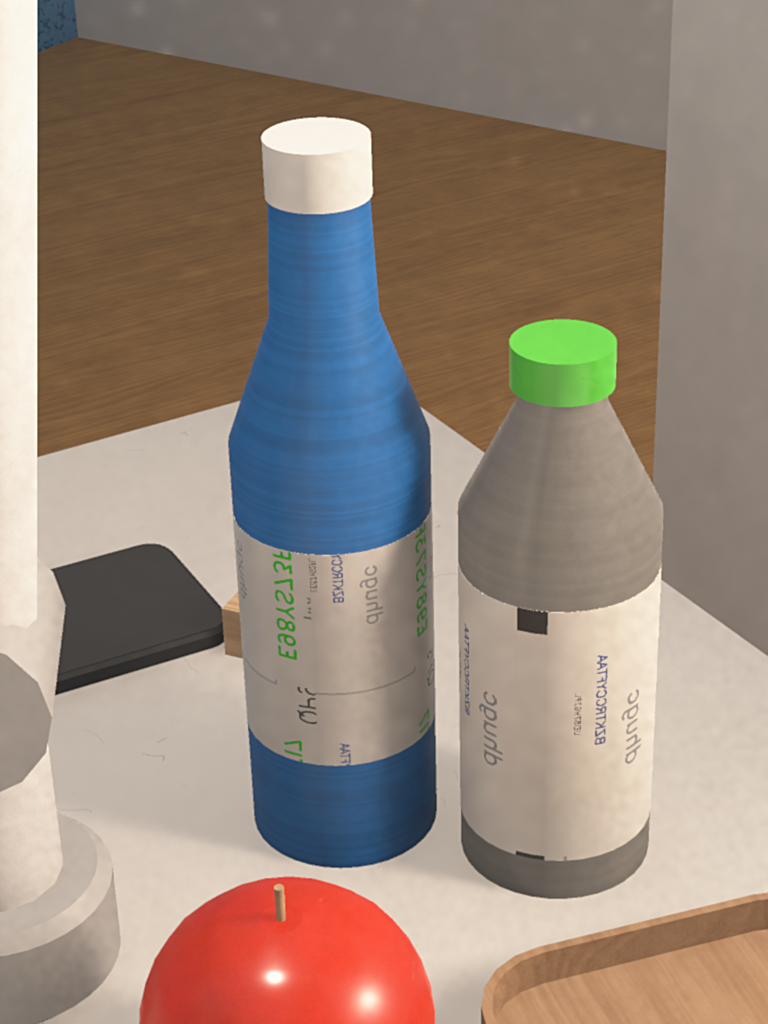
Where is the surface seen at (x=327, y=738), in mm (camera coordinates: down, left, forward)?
(69, 17, 642)

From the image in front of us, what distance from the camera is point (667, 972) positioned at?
0.616 metres

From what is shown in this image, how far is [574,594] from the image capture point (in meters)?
0.596

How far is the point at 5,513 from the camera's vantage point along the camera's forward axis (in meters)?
0.541

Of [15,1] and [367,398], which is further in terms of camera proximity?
[367,398]

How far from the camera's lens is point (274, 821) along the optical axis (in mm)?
669

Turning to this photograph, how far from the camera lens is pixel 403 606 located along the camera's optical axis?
2.061ft

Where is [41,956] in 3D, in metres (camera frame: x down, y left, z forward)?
(0.125, 0.096, 0.594)

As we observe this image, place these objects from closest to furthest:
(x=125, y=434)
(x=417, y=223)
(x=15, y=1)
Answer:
(x=15, y=1), (x=125, y=434), (x=417, y=223)

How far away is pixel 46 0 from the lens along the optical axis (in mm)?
4225

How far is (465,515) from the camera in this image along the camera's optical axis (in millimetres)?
610

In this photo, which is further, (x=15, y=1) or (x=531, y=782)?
(x=531, y=782)

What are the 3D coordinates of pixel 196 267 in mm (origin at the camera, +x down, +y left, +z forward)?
(-377, 289, 3256)

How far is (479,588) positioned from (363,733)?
0.065 metres

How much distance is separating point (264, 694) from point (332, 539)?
2.57 inches

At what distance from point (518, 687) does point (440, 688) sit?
5.45 inches

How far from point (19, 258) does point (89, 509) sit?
36.8 cm

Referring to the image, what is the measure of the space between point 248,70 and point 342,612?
3.608 meters

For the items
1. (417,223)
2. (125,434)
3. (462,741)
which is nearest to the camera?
(462,741)

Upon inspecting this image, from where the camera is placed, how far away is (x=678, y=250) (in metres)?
1.055

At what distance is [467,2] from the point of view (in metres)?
3.757

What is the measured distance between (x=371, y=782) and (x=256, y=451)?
116 millimetres

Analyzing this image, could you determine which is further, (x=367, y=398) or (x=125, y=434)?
(x=125, y=434)
